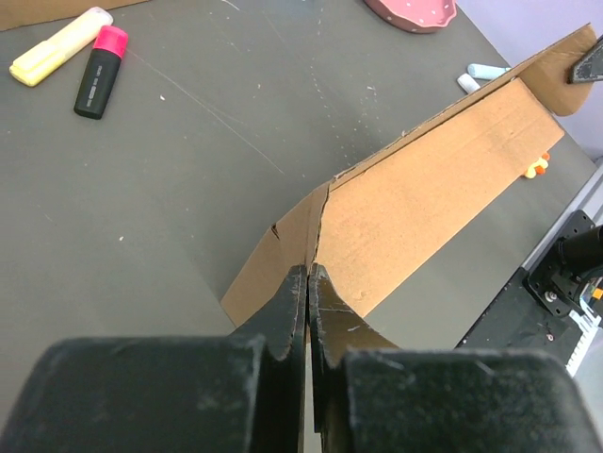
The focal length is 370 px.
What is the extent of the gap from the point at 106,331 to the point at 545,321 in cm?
48.6

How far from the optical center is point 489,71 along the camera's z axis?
602 millimetres

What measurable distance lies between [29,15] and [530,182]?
0.655m

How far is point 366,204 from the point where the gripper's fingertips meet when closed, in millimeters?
63

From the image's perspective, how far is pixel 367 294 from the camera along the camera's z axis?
175 mm

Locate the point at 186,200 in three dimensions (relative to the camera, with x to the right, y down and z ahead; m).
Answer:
(-0.116, -0.026, 0.354)

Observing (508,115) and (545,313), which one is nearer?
(508,115)

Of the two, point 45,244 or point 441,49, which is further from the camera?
point 441,49

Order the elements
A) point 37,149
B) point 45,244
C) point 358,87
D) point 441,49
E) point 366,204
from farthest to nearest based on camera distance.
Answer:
point 441,49 → point 358,87 → point 37,149 → point 45,244 → point 366,204

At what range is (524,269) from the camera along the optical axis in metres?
0.480

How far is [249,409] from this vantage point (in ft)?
0.109

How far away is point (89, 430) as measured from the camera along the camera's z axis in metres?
0.030

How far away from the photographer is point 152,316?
307mm

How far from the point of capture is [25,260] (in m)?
0.289

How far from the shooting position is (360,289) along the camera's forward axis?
175 millimetres

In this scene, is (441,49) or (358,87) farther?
(441,49)

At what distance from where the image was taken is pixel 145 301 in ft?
1.014

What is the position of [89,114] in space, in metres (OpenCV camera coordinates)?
(-0.204, -0.106, 0.344)

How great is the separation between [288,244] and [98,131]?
0.282 meters

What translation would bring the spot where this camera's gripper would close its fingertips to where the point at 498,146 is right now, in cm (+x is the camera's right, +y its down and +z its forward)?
(12.9, -7.3, 9.7)

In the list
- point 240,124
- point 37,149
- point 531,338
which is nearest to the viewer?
point 37,149

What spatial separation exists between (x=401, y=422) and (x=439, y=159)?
21.5 cm

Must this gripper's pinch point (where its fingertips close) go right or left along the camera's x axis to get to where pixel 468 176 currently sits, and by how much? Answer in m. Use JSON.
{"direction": "right", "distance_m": 0.099}

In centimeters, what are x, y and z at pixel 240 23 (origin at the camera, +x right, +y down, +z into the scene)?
(-8.3, -25.9, 46.3)

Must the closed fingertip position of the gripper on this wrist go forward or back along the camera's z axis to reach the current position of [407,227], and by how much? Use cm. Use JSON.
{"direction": "forward", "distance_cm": 4.8}

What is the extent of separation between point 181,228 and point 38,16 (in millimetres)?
256

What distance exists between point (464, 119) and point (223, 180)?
232mm
